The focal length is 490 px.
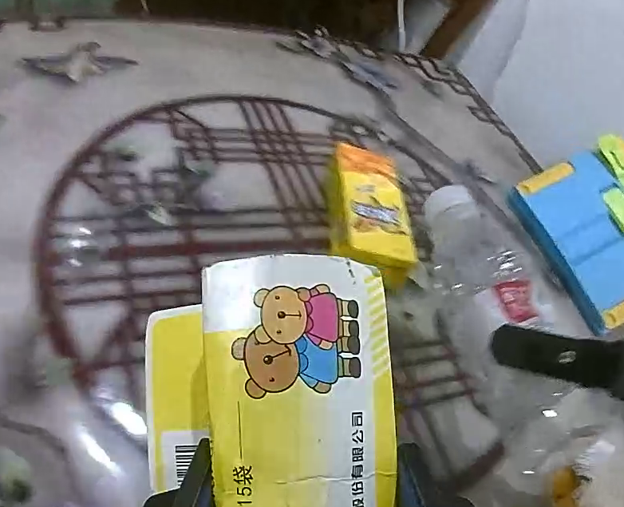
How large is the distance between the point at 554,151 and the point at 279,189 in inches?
17.89

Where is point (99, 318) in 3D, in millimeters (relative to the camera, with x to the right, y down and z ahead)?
(-127, 36, 272)

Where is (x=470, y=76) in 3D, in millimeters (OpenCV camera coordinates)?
(265, -306, 767)

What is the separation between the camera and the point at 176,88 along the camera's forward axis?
460 mm

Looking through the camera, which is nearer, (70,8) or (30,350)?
(30,350)

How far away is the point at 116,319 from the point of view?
277mm

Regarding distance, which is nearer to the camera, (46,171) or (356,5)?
(46,171)

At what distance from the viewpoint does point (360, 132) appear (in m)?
0.51

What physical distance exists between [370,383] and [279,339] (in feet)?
0.07

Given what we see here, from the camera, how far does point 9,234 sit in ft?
0.94

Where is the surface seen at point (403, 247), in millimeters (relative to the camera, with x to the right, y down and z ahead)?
(66, -5, 352)

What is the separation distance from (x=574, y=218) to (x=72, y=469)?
0.52m

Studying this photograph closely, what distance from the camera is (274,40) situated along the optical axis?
61.0cm

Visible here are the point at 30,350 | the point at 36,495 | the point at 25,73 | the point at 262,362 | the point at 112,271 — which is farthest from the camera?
the point at 25,73

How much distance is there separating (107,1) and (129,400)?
1.09 meters

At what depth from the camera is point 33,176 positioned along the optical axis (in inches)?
12.84

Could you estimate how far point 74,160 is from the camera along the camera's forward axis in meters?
0.35

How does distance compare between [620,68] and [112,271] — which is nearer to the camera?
[112,271]

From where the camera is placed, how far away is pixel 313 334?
4.12 inches

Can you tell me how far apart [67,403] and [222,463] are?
181 millimetres

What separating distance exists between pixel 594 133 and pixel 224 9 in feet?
2.70

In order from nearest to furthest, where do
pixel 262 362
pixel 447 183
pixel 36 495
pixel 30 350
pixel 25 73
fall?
1. pixel 262 362
2. pixel 36 495
3. pixel 30 350
4. pixel 25 73
5. pixel 447 183

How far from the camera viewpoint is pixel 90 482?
0.686ft
